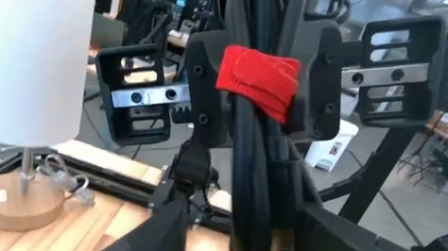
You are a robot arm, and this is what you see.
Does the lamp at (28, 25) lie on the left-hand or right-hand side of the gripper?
left

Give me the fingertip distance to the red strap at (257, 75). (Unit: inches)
1.9

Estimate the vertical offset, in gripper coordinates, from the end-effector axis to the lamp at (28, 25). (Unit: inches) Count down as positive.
-3.4

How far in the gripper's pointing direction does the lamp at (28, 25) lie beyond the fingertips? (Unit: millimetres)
325

